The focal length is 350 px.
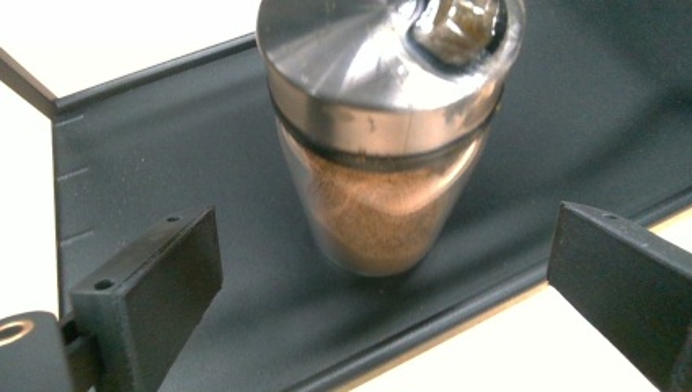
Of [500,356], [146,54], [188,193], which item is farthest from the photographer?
[146,54]

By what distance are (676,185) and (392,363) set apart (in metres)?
0.156

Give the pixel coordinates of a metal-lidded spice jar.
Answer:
(384, 139)

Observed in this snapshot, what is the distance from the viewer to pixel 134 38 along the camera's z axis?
0.801 ft

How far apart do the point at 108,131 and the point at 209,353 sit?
0.456 ft

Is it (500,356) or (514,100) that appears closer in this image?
(500,356)

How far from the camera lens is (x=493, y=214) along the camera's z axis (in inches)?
6.32

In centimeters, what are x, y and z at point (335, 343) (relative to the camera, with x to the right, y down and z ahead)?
(-0.3, 5.8, 13.8)

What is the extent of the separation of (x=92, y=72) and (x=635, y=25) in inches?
13.71

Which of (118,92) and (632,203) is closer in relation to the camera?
(632,203)

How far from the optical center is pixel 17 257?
0.552 ft

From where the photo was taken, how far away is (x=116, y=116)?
0.662 ft

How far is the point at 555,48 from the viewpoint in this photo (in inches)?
8.32

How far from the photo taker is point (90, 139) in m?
0.195

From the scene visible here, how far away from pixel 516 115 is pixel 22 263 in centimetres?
25.6

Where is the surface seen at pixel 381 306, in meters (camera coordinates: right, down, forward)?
(0.015, 0.045, 0.143)

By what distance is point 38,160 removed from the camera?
0.644 feet

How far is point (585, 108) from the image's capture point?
7.40 inches
